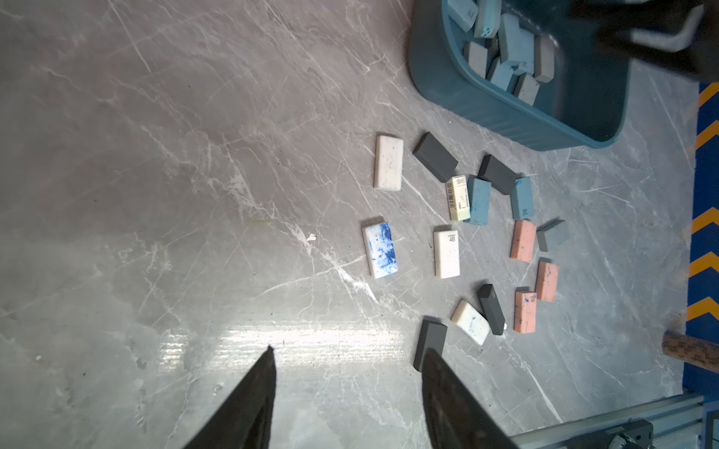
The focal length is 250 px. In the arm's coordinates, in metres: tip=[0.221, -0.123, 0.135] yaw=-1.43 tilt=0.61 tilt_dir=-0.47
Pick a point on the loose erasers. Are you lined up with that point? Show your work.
Loose erasers: pixel (447, 254)
Where the gripper would land if lowered straight down: (296, 288)
Offset right in the picture ≈ 0.147 m
Offset up in the picture ≈ 0.022 m
Picture right, in the arm's axes = (cos(yaw), sin(yaw)) = (cos(-1.43), sin(-1.43)) = (0.140, -0.990)
Picture up, in the arm's axes = (-sin(yaw), cos(yaw)) = (0.990, 0.140)
Move = offset right · picture right + offset up · picture up = 0.147 · (0.140, -0.990) + 0.022 · (0.990, 0.140) = (0.042, -0.142) m
Target = tip + move = (0.221, -0.123) + (0.042, -0.142) = (0.263, -0.265) m
Distance to move = √(0.042² + (-0.142)²) = 0.148 m
Lined up (within 0.02 m)? 0.148 ≥ 0.02, so no
